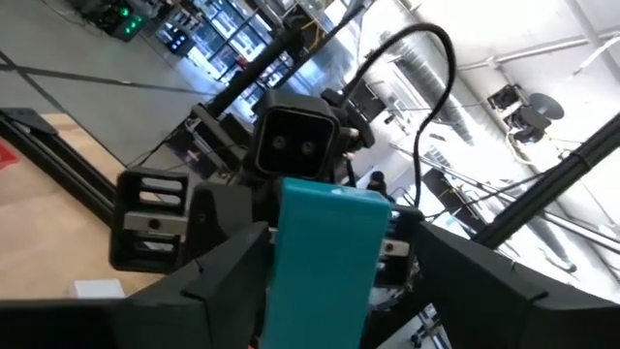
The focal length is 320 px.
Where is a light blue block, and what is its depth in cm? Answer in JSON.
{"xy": [334, 216], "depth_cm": 8.9}
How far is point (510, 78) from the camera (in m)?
3.158
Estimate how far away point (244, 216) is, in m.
0.149
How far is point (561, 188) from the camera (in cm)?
55.3
